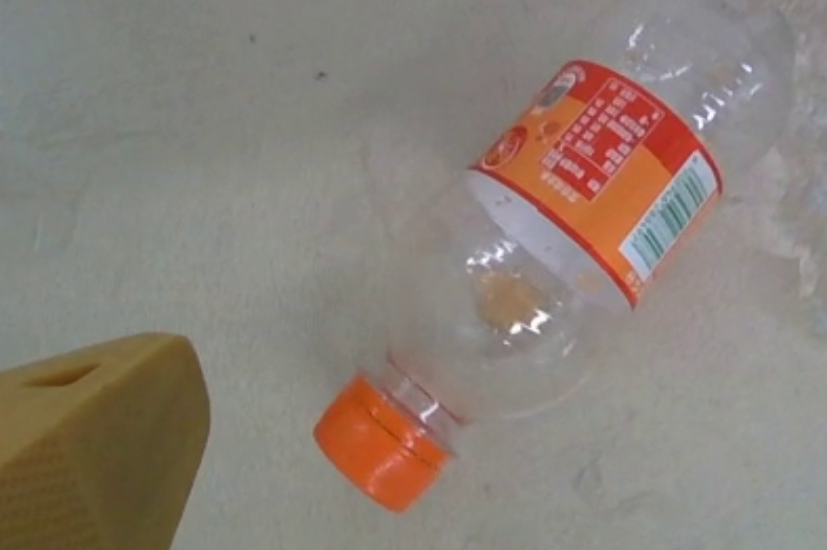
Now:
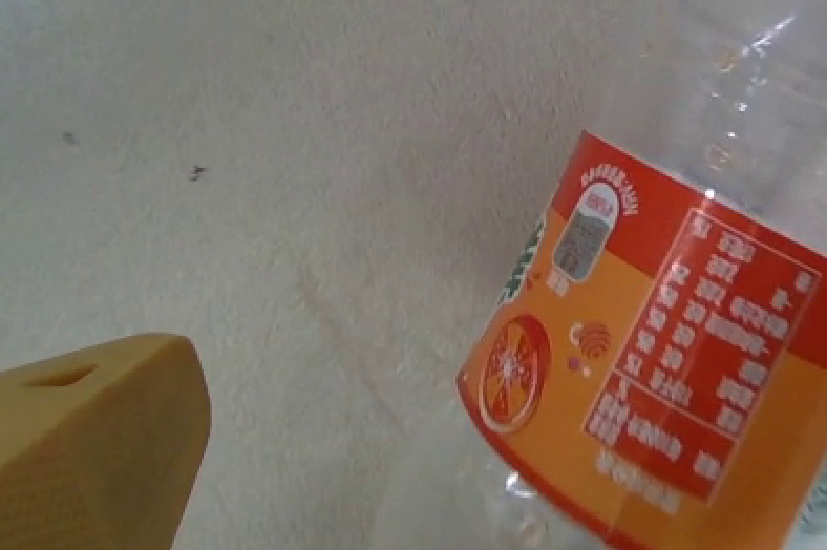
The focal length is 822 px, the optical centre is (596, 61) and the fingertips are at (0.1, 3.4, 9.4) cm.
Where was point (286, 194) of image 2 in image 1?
[368, 99]
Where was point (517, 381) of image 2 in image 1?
[506, 150]
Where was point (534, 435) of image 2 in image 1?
[511, 166]
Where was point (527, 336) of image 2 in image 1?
[515, 134]
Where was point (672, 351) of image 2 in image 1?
[588, 133]
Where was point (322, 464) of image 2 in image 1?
[341, 262]
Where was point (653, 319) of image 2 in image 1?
[582, 120]
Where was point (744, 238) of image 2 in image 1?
[632, 91]
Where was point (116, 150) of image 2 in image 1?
[277, 52]
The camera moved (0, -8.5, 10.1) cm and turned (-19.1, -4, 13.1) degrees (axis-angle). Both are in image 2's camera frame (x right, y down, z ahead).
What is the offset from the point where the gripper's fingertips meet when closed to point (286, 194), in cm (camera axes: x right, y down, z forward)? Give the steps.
In image 1: (368, 99)
Lens distortion: small
Without the rotation = (368, 99) rotated by (19.1, 4, -13.1) degrees = (406, -131)
Disparity in y = -131 - 194 = -325 px
Pixels from centre = -131 - 61 = -192 px
Depth = (focal length * move down - pixels from centre * move ahead) / disparity = (822 * (-8.5) - (-192) * 10.1) / (-325) = (-6987 - (-1939.2)) / (-325) = -5047.8 / (-325) = 15.5 cm
Right of the camera = (x - centre x) * depth / focal length = (286 - 596) * 15.5 / 822 = -5.8 cm
Down from the camera = (y - centre y) * depth / focal length = (194 - 61) * 15.5 / 822 = 2.5 cm
From the fingertips = (right, down, depth) - fingertips = (-5.8, 2.5, 15.5) - (0.1, 3.4, 9.4) = (-5.9, -0.9, 6.1) cm
Between the fingers? no
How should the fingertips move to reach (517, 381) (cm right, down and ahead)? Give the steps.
In image 1: (506, 150)
Lens distortion: small
Without the rotation = (506, 150) rotated by (19.1, 4, -13.1) degrees = (554, -113)
Disparity in y = -113 - 381 = -494 px
Pixels from centre = -113 - 61 = -174 px
Depth = (focal length * move down - pixels from centre * move ahead) / disparity = (822 * (-8.5) - (-174) * 10.1) / (-494) = (-6987 - (-1757.4)) / (-494) = -5229.6 / (-494) = 10.6 cm
Right of the camera = (x - centre x) * depth / focal length = (517 - 596) * 10.6 / 822 = -1.0 cm
Down from the camera = (y - centre y) * depth / focal length = (381 - 61) * 10.6 / 822 = 4.1 cm
From the fingertips = (right, down, depth) - fingertips = (-1.0, 4.1, 10.6) - (0.1, 3.4, 9.4) = (-1.1, 0.7, 1.2) cm
Between the fingers? maybe
